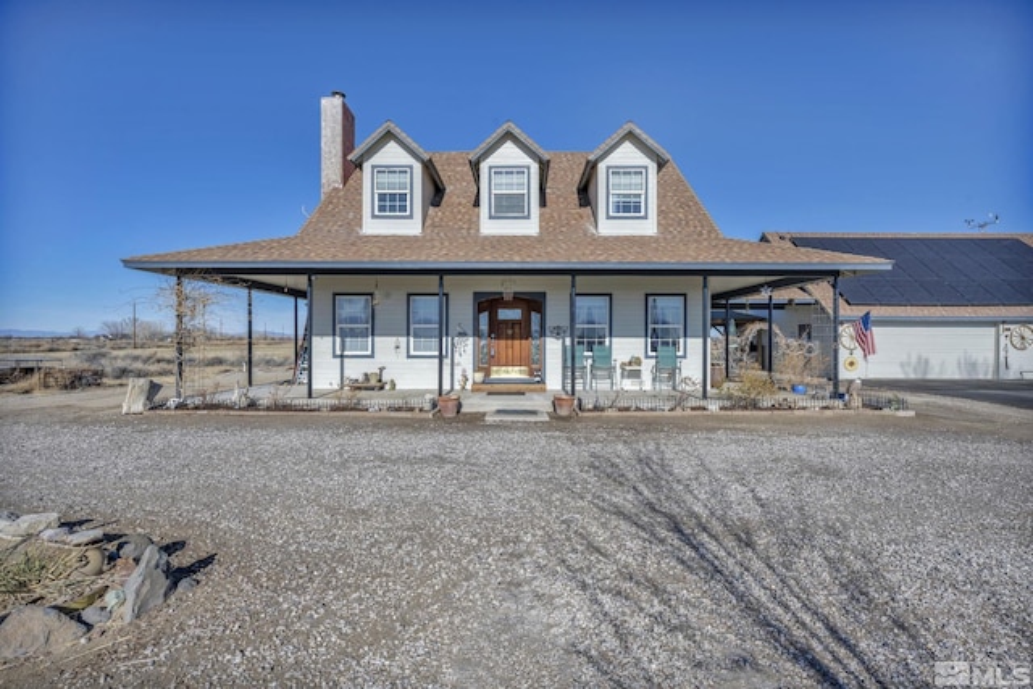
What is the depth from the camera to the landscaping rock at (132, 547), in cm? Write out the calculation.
Edge pixels: (117, 543), (152, 542)
True size across the line of sight ≈ 27.5 cm
Apparent size = √((152 - 117)² + (543 - 542)²) = 35 px
Focal length ≈ 520 px
Distance = focal length × true size / apparent size = 520 × 27.5 / 35 = 408.6 cm
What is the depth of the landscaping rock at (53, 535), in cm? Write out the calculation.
Edge pixels: (38, 534), (68, 534)
True size across the line of sight ≈ 23.9 cm
Apparent size = 68 - 38 = 30 px
Distance = focal length × true size / apparent size = 520 × 23.9 / 30 = 414.3 cm
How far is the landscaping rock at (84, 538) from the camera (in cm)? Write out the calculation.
Edge pixels: (64, 541), (104, 533)
True size across the line of sight ≈ 33.2 cm
Apparent size = √((104 - 64)² + (541 - 533)²) = 41 px
Distance = focal length × true size / apparent size = 520 × 33.2 / 41 = 421.1 cm
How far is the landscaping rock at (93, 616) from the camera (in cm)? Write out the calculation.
Edge pixels: (80, 614), (110, 614)
True size across the line of sight ≈ 18.2 cm
Apparent size = 110 - 80 = 30 px
Distance = focal length × true size / apparent size = 520 × 18.2 / 30 = 315.5 cm
